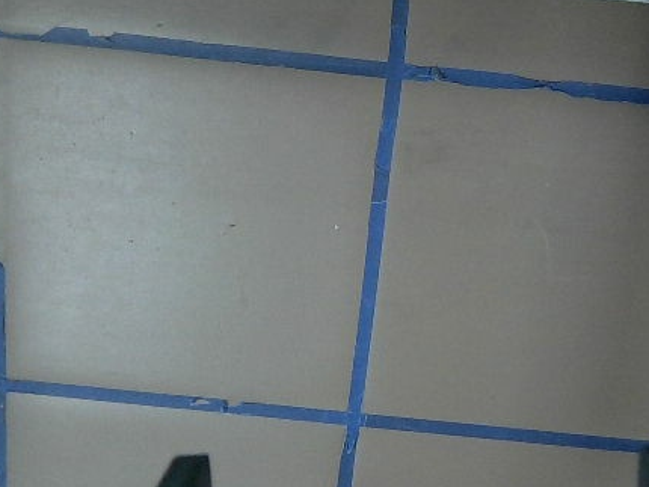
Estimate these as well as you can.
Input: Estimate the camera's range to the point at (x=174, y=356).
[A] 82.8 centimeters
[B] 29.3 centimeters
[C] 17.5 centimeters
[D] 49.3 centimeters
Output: D
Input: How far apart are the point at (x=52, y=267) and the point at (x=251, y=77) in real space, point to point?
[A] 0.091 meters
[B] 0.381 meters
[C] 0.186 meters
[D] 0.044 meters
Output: C
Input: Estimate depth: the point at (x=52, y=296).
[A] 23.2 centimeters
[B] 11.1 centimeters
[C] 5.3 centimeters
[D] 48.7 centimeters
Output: D
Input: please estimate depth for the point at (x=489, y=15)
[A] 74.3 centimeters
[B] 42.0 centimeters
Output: B
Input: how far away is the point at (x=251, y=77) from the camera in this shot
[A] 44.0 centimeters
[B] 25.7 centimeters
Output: A
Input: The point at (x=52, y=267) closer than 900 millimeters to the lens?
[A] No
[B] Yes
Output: B
